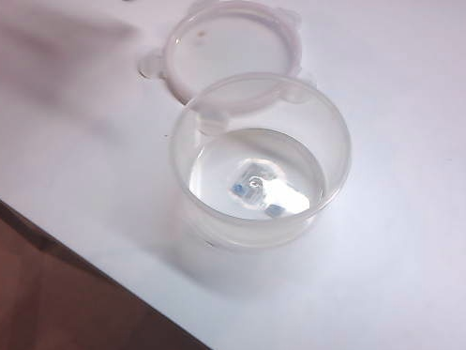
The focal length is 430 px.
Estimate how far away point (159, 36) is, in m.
0.524
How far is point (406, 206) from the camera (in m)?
0.416
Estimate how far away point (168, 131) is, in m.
0.467
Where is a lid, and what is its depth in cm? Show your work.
Pixel: (223, 39)
Endpoints: (139, 65), (298, 25)
Apparent size = √((298 − 139)² + (65 − 25)²) = 164 px
Real size ≈ 19.6 cm
Depth = focal length × real size / apparent size = 430 × 19.6 / 164 = 51.4 cm
